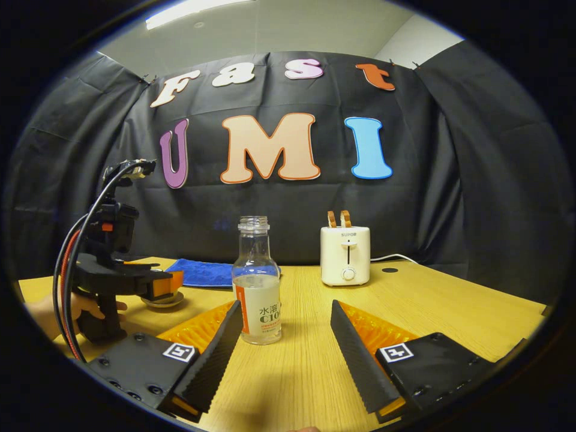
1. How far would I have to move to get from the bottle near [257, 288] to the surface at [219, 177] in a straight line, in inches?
Approx. 21.2 in
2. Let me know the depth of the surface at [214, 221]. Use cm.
Approx. 63.5 cm
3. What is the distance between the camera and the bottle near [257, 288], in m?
Approx. 0.195 m
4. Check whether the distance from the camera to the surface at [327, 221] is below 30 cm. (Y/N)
N
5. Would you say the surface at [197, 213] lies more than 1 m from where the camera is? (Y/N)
N
